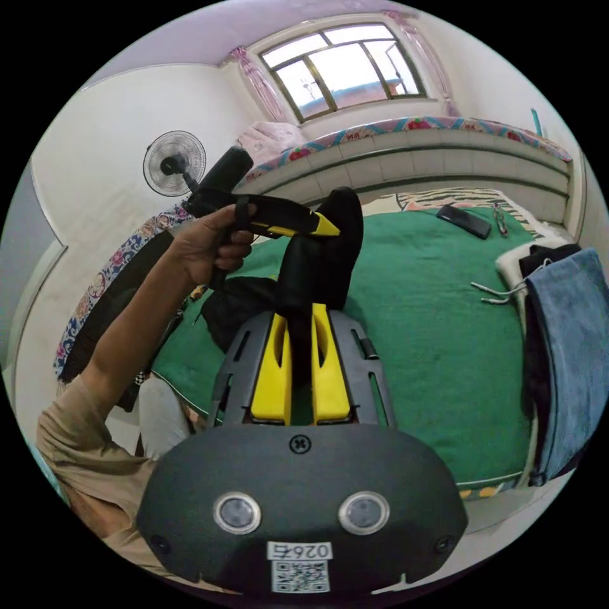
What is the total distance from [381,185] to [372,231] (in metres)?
0.850

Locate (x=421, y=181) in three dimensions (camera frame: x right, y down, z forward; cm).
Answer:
(83.9, -91.2, 90.8)

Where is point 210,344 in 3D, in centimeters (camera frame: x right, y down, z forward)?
(-33.9, 12.8, 58.4)

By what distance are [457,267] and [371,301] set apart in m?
0.258

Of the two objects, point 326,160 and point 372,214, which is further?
point 326,160

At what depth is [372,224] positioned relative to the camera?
0.597m

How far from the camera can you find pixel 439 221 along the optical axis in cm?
46.4

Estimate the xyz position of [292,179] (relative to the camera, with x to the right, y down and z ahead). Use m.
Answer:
(-0.097, -1.022, 1.185)

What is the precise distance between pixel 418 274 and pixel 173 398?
86.7 centimetres

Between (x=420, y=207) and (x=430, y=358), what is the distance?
24.93 inches

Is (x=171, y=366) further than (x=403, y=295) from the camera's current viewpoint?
Yes

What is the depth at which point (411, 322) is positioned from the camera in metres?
0.336

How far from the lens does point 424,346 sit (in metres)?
0.296

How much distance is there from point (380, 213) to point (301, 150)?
89.4cm

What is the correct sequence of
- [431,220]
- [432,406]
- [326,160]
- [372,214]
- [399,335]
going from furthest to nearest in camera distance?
[326,160]
[372,214]
[431,220]
[399,335]
[432,406]

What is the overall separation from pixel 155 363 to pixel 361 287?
1028 millimetres

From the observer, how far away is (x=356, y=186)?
1.125 m

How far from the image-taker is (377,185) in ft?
3.470

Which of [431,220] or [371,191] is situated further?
[371,191]

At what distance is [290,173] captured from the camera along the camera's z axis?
114.4cm

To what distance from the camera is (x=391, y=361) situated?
0.310m

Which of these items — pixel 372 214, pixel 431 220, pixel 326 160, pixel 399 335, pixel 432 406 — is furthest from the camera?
pixel 326 160

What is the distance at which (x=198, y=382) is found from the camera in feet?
1.632
